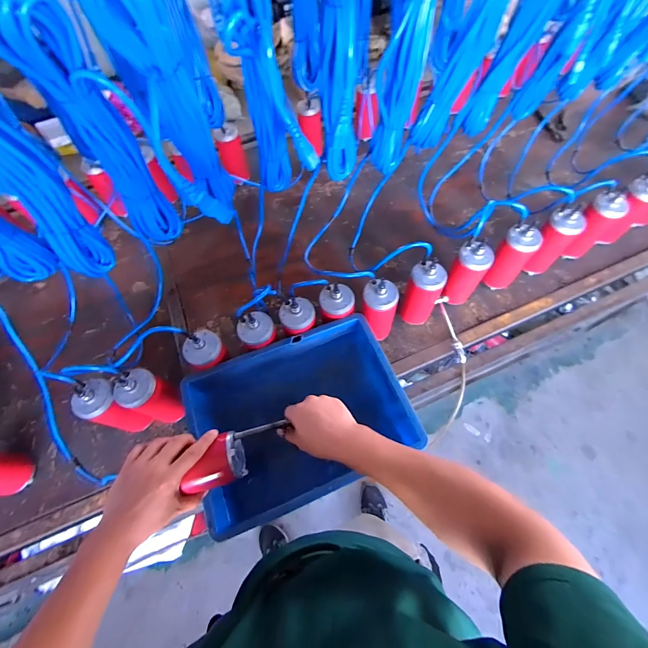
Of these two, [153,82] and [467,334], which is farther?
[467,334]

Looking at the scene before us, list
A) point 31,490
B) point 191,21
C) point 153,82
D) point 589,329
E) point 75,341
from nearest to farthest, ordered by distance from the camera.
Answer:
point 153,82 < point 191,21 < point 31,490 < point 75,341 < point 589,329

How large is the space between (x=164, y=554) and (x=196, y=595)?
0.21 metres

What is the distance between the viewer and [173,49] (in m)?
0.35

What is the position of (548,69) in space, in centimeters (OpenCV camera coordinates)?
(44.3, -50.1, 61.8)

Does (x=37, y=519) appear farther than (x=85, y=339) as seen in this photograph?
No

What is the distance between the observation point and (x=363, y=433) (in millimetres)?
439

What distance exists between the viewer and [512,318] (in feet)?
2.64

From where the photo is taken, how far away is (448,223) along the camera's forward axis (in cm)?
98.9

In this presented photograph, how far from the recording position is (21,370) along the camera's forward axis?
778 mm

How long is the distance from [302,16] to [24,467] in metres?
1.22

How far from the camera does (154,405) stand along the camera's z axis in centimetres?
73.0

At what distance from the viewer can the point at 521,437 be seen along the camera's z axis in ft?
4.50

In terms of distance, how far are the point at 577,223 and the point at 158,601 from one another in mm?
1776

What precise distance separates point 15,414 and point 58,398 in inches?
4.51

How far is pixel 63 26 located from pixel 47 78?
59 mm

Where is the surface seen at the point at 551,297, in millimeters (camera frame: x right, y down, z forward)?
(607, -71, 836)

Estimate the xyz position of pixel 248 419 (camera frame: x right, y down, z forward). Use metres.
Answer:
(-0.166, 0.208, 0.686)

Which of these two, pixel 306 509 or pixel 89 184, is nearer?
pixel 89 184

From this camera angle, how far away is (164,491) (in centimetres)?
43.9

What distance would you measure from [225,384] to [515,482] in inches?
51.78

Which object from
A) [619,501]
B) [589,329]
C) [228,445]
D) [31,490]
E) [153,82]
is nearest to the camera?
[153,82]

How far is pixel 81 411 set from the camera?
57.0 cm
